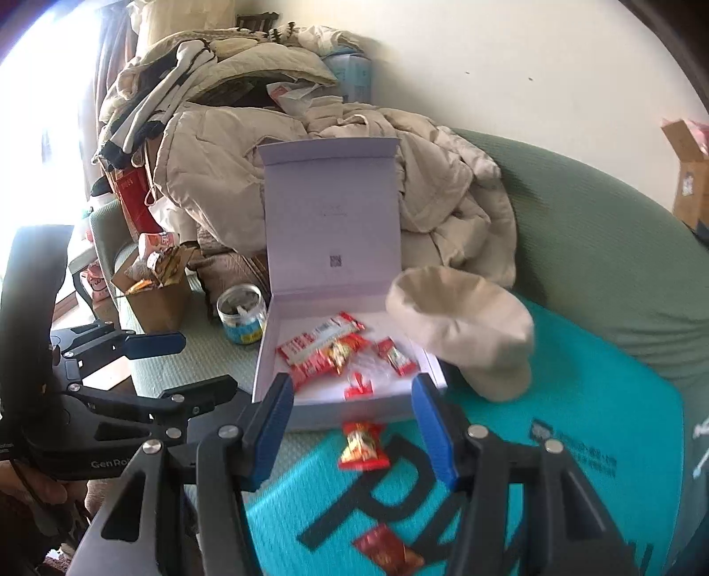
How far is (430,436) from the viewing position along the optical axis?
89mm

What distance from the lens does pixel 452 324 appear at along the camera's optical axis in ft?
0.996

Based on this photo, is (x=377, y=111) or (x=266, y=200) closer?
(x=266, y=200)

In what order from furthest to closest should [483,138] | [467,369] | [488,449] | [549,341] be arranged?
[483,138], [549,341], [467,369], [488,449]

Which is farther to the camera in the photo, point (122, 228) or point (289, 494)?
point (122, 228)

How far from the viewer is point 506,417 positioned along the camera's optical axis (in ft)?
0.997

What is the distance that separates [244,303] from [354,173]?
28.3cm

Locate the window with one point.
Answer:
(27,133)

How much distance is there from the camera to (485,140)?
451 millimetres

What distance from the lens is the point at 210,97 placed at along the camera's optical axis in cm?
45.8

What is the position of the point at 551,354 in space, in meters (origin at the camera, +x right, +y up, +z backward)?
(0.353, -0.085, -0.381)

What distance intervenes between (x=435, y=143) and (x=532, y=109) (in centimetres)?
30.2

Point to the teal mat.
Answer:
[576, 421]

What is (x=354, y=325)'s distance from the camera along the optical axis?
446mm

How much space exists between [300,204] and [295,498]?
41.4 cm

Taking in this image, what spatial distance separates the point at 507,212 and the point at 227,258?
58.0 cm

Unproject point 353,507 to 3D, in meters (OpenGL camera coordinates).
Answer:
(0.002, -0.211, -0.230)

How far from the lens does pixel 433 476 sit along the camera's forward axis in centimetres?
25.5

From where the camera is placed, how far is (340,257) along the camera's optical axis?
1.442 feet
